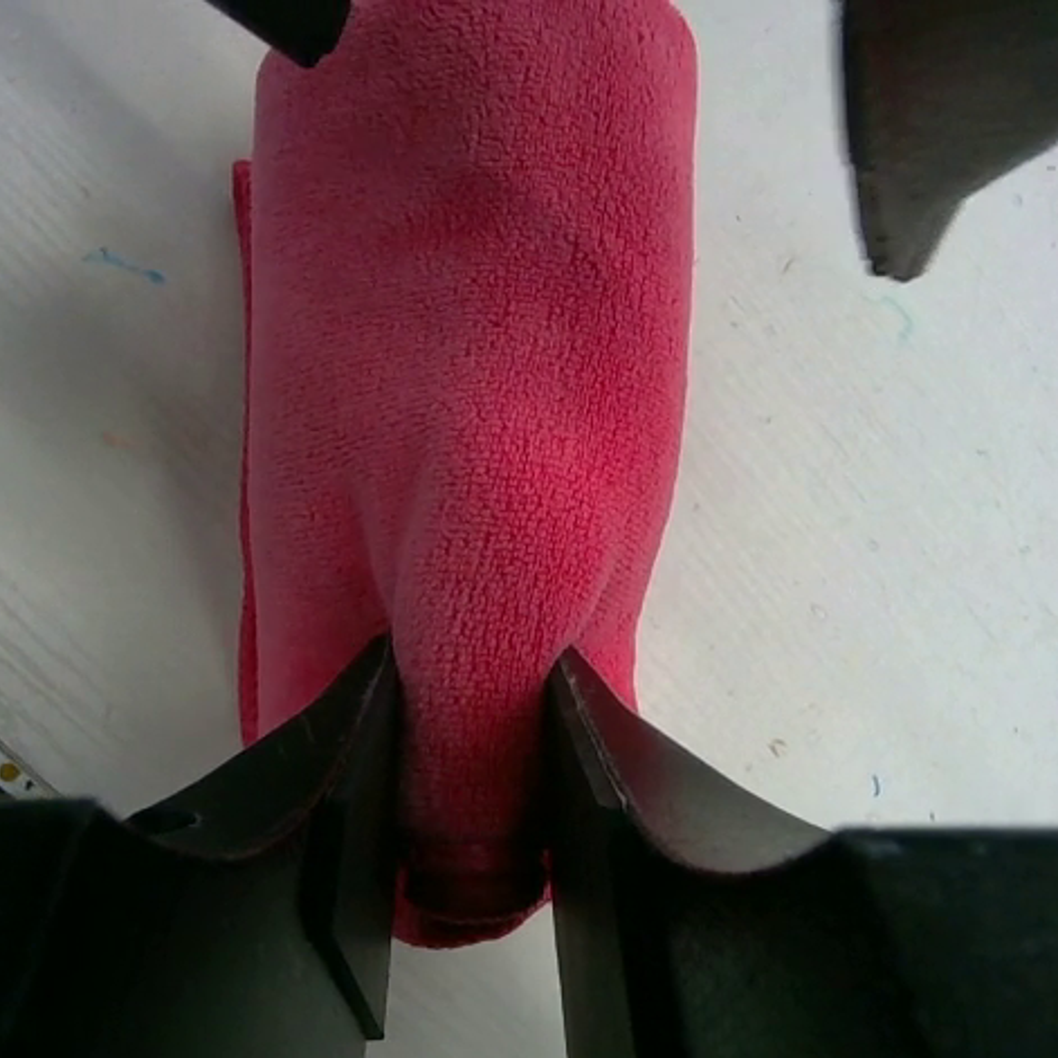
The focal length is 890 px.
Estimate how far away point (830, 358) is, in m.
0.232
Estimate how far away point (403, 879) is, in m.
0.121
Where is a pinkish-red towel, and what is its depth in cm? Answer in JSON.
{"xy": [466, 192], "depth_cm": 13.1}
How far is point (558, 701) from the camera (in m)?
0.115
